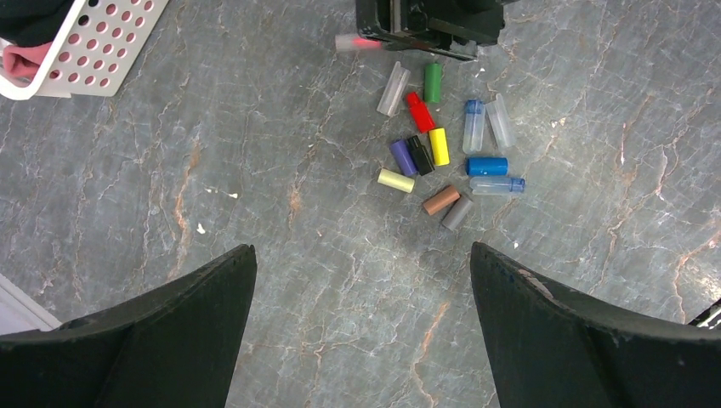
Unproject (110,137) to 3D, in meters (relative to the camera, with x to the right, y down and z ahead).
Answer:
(-0.237, -0.063, 0.336)

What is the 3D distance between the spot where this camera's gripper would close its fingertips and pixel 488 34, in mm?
147

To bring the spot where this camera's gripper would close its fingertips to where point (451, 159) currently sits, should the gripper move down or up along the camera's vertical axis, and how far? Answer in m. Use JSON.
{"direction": "up", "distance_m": 0.058}

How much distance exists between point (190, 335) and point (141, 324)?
2.1 cm

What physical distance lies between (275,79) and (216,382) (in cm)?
26.4

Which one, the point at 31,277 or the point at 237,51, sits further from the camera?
the point at 31,277

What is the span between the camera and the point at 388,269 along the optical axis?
33.6cm

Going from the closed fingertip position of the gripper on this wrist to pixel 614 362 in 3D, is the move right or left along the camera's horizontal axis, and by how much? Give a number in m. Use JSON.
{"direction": "right", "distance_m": 0.044}

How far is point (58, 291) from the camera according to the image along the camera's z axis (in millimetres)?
370

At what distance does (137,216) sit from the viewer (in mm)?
348

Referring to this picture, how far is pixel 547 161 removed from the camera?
0.31m

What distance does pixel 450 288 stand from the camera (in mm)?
334

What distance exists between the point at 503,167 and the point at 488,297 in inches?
7.74

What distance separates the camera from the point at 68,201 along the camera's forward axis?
35.1 cm

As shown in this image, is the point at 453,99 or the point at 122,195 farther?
the point at 122,195

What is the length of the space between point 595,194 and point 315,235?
9.63 inches

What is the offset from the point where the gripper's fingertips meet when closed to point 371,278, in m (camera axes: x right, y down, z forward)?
(0.006, 0.049, 0.190)

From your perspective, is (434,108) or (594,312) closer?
(594,312)

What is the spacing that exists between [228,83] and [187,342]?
27.7 cm

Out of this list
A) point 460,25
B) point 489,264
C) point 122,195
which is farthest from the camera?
point 122,195

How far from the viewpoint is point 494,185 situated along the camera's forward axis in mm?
307

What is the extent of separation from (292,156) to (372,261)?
118mm

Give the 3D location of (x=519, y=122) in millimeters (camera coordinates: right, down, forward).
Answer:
(128, -68, 304)

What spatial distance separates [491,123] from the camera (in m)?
0.30

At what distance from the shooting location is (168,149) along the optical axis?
1.095 feet

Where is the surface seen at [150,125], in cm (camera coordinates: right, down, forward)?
(-19.6, -7.2, 33.1)

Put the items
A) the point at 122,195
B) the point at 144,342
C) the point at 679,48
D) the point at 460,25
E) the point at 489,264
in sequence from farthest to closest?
the point at 122,195, the point at 679,48, the point at 460,25, the point at 489,264, the point at 144,342
